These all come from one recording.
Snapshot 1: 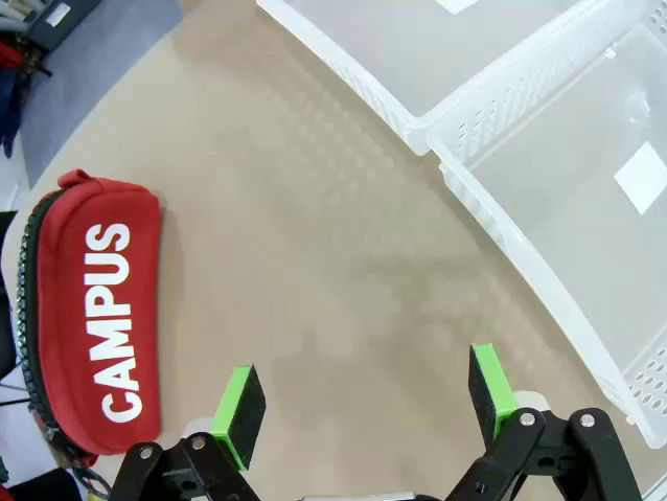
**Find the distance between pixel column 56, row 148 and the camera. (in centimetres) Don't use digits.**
one hundred sixty-three centimetres

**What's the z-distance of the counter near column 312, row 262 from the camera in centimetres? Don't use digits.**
twenty-six centimetres

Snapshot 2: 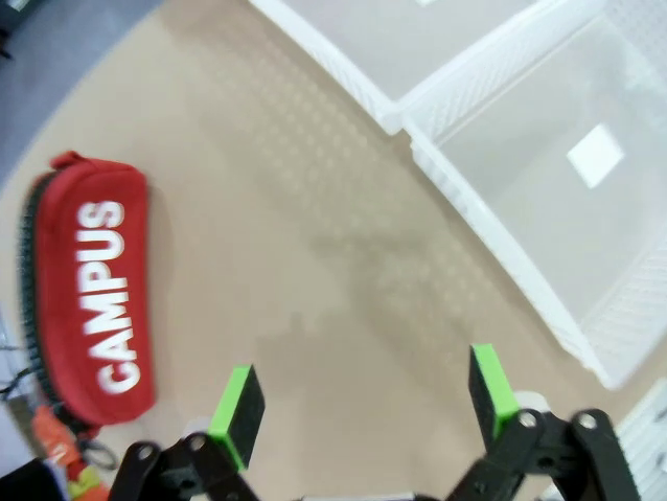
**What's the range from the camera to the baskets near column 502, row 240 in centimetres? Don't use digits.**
nineteen centimetres

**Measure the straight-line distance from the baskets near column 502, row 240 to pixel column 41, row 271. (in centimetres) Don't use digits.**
twenty-nine centimetres

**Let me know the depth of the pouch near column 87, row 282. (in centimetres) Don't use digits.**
twenty-five centimetres

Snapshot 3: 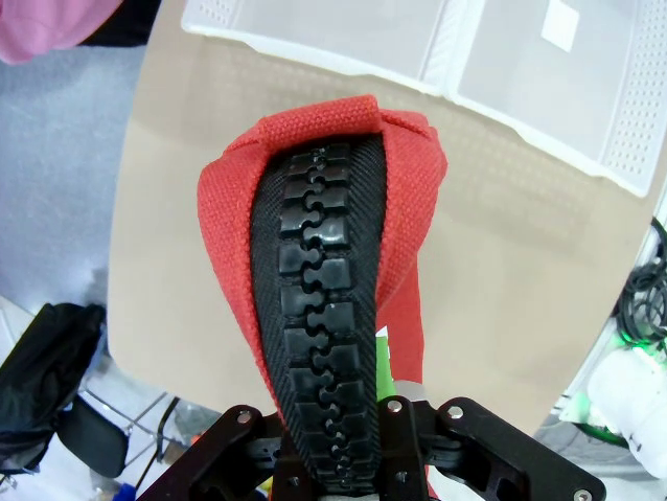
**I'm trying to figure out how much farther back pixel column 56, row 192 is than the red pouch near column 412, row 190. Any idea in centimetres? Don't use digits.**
one hundred twenty-seven centimetres

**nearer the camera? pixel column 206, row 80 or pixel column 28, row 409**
pixel column 206, row 80

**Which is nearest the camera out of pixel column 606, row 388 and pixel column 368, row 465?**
pixel column 368, row 465

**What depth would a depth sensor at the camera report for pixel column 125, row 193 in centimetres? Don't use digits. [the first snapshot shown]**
twenty-five centimetres

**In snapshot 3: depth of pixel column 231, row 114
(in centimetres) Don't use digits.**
thirty-four centimetres

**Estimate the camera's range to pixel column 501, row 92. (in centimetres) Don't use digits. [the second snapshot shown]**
twenty-six centimetres

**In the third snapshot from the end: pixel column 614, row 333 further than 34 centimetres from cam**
no

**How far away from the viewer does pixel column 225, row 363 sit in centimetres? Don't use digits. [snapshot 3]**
forty-three centimetres

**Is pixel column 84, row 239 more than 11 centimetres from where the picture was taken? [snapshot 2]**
yes

